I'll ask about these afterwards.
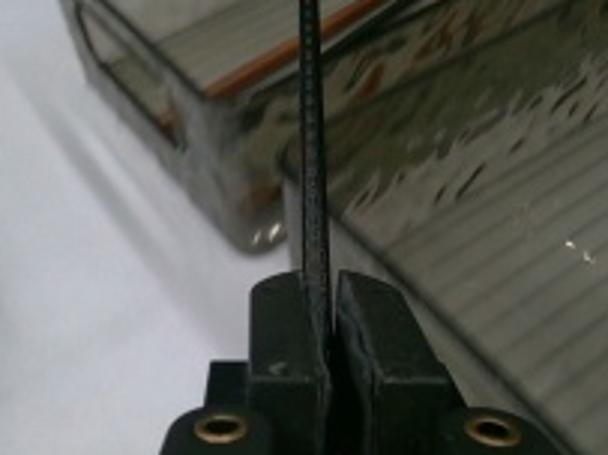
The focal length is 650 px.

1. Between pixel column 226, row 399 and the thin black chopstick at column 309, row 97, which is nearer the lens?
pixel column 226, row 399
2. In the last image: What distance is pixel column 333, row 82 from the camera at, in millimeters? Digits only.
211
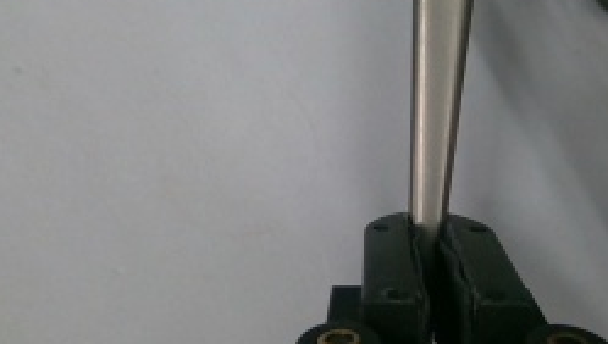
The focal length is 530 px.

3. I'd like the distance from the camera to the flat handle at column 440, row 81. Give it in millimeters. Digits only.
85
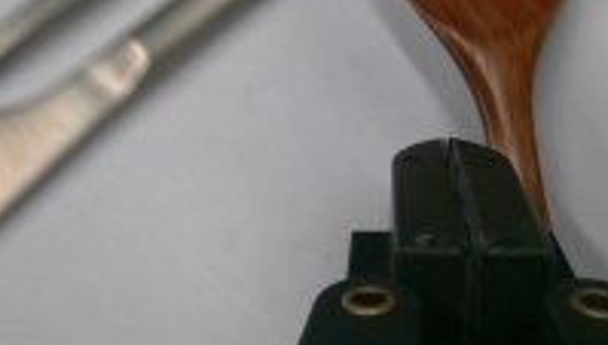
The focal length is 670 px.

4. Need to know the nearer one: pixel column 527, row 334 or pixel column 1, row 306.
pixel column 527, row 334
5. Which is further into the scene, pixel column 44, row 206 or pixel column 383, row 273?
pixel column 44, row 206
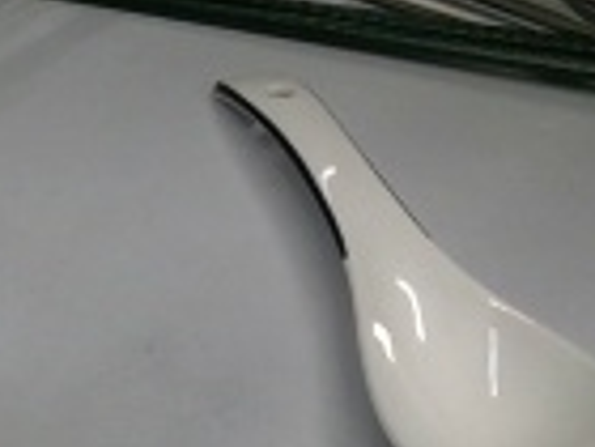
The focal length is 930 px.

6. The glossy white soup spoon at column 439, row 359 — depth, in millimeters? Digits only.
157
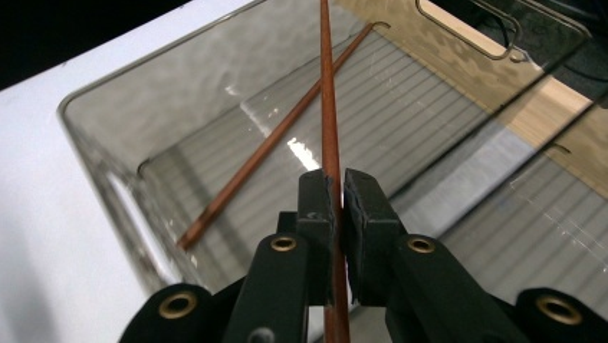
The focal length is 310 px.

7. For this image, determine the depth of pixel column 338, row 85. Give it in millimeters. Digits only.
261
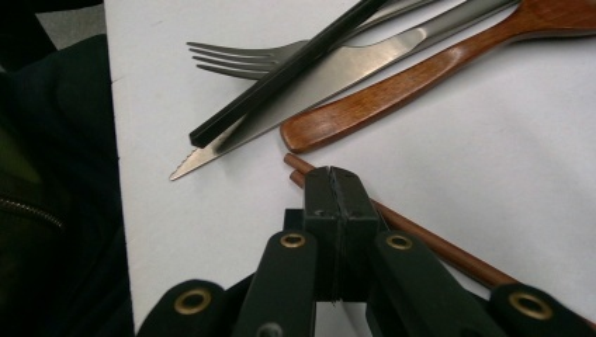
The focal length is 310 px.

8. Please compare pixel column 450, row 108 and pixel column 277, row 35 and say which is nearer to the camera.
pixel column 450, row 108
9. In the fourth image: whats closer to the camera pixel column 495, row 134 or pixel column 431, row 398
pixel column 431, row 398
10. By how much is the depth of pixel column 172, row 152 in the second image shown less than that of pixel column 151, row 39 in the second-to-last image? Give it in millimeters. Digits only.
172
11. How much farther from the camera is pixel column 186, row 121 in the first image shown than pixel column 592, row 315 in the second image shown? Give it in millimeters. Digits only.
108
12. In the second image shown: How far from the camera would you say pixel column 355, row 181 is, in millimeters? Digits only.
125
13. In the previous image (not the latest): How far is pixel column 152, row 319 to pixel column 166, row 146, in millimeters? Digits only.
210
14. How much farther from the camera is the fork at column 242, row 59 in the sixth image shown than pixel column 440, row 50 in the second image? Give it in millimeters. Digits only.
55
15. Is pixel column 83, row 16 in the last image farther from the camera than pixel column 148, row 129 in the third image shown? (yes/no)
yes
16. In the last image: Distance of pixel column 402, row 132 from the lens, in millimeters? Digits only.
123
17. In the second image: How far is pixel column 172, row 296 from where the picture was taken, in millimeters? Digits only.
128
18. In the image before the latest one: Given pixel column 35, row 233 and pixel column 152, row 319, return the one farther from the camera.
pixel column 35, row 233
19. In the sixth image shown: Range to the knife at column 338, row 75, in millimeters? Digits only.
137
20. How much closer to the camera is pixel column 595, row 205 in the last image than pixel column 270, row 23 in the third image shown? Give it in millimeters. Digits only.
40
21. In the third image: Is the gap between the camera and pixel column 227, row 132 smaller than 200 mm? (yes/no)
yes
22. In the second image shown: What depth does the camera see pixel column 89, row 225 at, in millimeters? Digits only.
134
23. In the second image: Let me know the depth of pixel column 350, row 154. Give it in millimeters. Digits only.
125
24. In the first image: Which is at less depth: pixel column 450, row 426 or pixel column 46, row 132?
pixel column 450, row 426
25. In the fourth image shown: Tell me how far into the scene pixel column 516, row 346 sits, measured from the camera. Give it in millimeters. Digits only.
160
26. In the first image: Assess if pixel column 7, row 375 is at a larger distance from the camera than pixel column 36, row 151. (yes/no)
no
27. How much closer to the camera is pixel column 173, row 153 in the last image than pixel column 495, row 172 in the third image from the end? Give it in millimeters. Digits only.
80
